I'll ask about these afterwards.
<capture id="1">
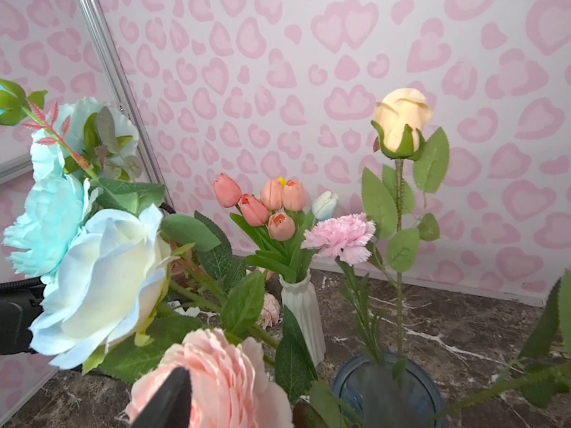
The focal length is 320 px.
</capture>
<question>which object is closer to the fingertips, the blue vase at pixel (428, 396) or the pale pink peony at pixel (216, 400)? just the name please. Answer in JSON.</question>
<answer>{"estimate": "pale pink peony"}</answer>
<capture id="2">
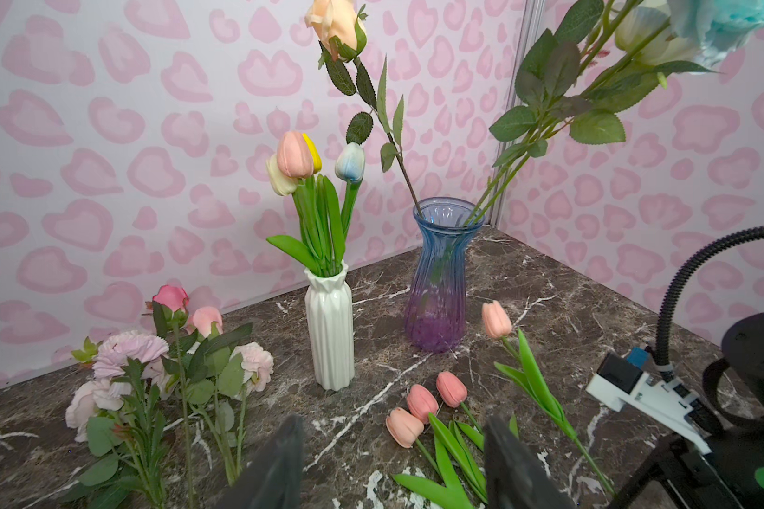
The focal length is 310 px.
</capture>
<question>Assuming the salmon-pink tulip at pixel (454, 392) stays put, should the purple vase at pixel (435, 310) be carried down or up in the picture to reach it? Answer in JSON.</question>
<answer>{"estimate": "down"}</answer>
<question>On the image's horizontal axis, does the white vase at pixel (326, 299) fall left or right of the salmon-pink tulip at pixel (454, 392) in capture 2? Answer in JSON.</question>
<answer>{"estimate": "left"}</answer>
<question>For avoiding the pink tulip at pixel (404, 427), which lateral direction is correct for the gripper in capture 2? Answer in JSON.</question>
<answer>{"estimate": "left"}</answer>
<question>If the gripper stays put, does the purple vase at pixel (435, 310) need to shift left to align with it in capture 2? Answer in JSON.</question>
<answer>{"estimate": true}</answer>
